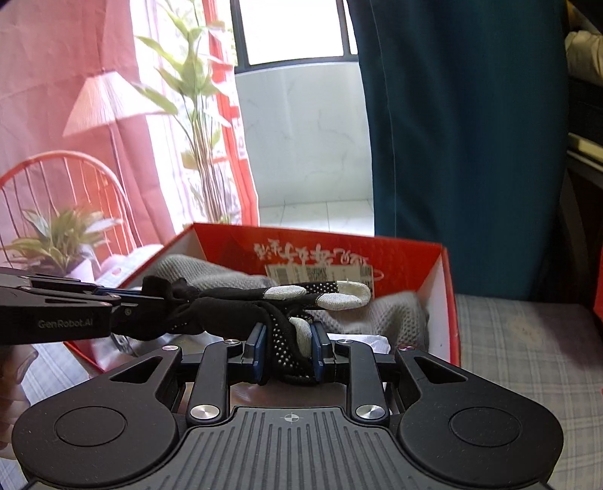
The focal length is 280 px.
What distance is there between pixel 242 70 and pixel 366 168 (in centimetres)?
112.4

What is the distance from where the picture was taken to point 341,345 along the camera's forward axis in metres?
0.096

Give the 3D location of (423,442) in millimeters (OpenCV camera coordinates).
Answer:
(27, 36, 44)

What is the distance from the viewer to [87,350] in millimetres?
192

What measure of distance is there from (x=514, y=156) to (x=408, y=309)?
240 mm

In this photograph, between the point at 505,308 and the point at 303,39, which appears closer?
the point at 505,308

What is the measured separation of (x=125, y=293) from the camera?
0.584 feet

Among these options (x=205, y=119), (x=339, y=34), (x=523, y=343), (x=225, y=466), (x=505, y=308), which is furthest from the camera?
(x=339, y=34)

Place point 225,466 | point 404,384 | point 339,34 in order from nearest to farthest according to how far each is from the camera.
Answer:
point 225,466, point 404,384, point 339,34

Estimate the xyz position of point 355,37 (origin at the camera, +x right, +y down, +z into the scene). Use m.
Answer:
(0.084, -0.279, 0.256)

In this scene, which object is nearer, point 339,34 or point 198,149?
point 198,149

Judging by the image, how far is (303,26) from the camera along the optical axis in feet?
4.674

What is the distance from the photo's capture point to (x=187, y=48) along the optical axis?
0.592 m

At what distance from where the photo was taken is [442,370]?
0.073 metres

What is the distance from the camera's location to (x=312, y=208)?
6.418 feet

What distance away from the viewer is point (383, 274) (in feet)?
0.948

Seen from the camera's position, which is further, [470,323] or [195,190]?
[195,190]

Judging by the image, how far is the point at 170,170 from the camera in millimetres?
679

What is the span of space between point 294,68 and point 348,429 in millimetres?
1978

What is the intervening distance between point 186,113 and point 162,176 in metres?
0.200

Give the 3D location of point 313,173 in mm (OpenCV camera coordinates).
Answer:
(181, -640, 1915)

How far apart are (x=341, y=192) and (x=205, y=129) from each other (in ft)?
4.490

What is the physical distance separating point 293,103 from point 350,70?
45.1 cm
